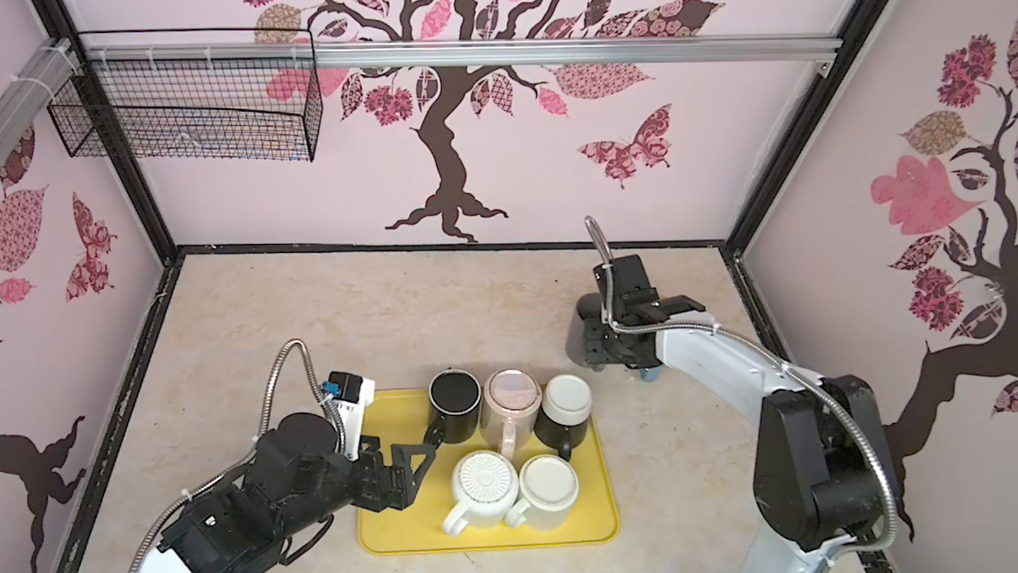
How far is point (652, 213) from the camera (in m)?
1.23
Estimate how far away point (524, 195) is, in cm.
120.3
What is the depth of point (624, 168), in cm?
116.7
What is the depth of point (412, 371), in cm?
105.3
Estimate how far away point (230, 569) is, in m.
0.51
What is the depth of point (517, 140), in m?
1.11
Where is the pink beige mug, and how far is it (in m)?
(512, 402), 0.854 m
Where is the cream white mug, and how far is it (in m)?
(549, 482), 0.839 m
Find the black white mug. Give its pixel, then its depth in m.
(562, 423), 0.900 m
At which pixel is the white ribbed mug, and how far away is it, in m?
(485, 486), 0.822 m
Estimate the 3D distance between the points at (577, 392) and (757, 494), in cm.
36.9
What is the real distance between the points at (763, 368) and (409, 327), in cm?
65.0
